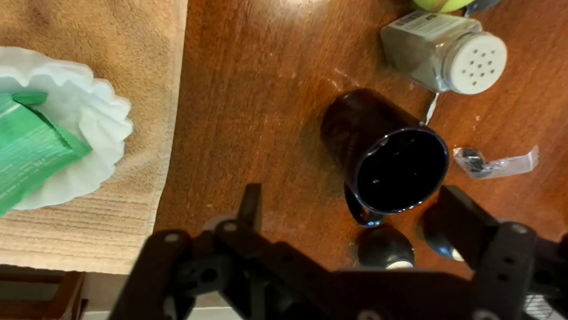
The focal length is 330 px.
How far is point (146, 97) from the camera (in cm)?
27.8
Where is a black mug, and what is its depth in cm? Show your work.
Pixel: (387, 151)
Opposite edges: (355, 90), (412, 207)
Span in pixels = √((412 - 355)² + (207 - 90)²) = 130 px
Physical span ≈ 12.0 cm
Depth = focal length × physical span / span in pixels = 330 × 12.0 / 130 = 30.5 cm
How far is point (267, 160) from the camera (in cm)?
34.3
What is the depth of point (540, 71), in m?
0.36
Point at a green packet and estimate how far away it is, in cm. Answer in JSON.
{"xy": [42, 149], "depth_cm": 25.6}
